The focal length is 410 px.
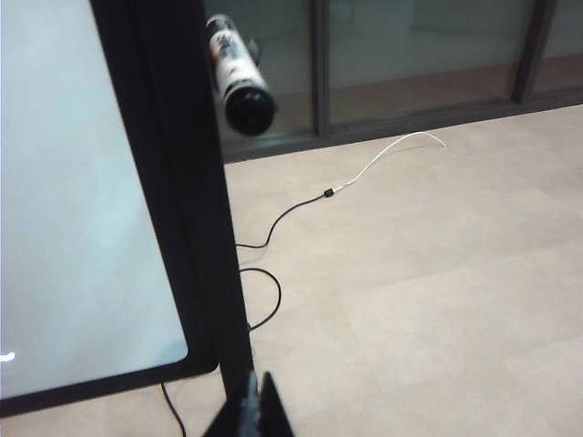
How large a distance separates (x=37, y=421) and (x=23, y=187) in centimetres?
103.5

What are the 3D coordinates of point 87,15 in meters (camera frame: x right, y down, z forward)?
(-0.073, -0.070, 0.145)

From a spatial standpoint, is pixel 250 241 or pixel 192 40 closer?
pixel 192 40

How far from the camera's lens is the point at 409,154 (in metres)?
1.881

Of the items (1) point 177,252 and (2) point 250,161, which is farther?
(2) point 250,161

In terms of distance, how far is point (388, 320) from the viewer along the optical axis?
3.766 ft

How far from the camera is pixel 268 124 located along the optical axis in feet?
0.409

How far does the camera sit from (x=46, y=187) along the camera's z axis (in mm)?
175

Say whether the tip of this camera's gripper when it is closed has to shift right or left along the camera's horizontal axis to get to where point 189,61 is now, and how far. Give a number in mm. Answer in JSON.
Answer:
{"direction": "left", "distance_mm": 29}

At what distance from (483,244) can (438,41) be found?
0.904 meters

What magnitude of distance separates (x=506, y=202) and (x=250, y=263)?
0.987m

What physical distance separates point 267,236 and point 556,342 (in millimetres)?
901

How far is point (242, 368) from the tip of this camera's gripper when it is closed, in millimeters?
165

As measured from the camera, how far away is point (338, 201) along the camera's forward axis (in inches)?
63.42

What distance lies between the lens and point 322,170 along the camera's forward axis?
5.831 ft

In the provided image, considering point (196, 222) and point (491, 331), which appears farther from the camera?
point (491, 331)

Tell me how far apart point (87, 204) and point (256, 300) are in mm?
1070

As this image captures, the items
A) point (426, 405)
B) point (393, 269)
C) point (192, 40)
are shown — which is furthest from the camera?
point (393, 269)

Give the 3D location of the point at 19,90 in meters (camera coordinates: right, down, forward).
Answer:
(-0.102, -0.047, 0.153)

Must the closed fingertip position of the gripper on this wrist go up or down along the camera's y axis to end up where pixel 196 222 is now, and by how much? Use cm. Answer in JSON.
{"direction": "up", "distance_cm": 3.5}

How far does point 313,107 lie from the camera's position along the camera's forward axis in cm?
179.5

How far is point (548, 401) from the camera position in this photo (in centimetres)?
94.1

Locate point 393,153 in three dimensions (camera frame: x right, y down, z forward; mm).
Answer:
(443, -291, 1889)

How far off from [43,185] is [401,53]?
1.790m

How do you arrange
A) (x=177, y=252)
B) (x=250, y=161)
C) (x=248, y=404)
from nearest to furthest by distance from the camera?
(x=248, y=404), (x=177, y=252), (x=250, y=161)

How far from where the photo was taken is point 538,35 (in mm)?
1796

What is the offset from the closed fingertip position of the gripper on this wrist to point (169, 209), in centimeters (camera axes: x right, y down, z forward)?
(-4.8, -4.0, 9.1)
